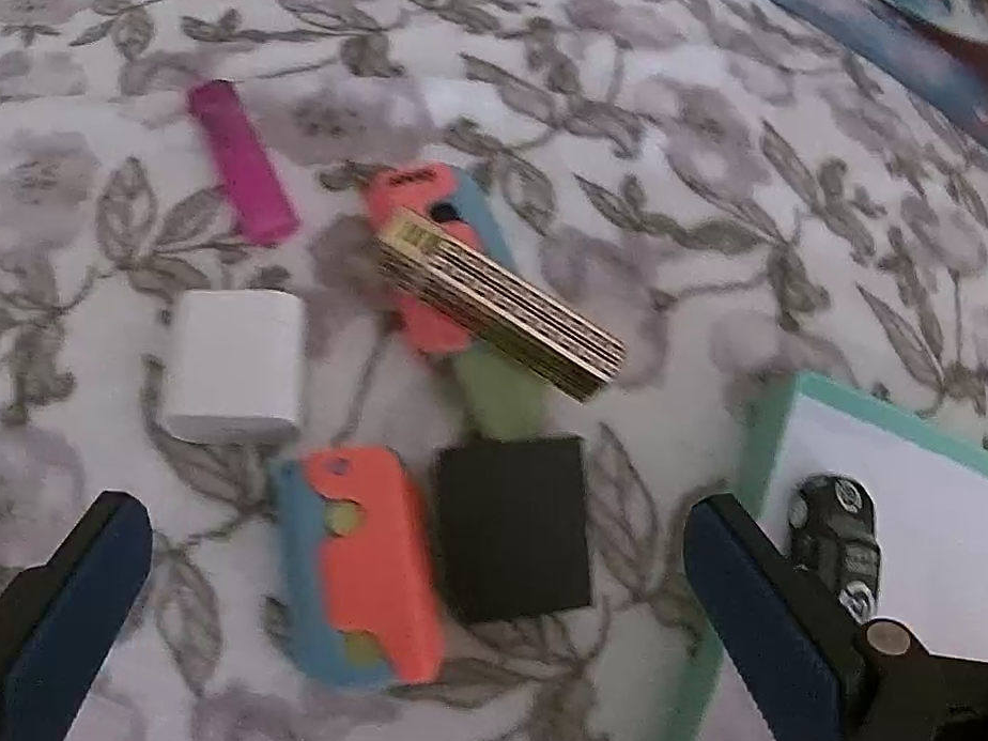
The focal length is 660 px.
- Would shifting the gold patterned lighter a little to the left in the picture bring it closer to the black toy car there?
- No.
- Which way do you tap the gold patterned lighter, left or right in this view, to open the gap between it and the black toy car?
- Left.
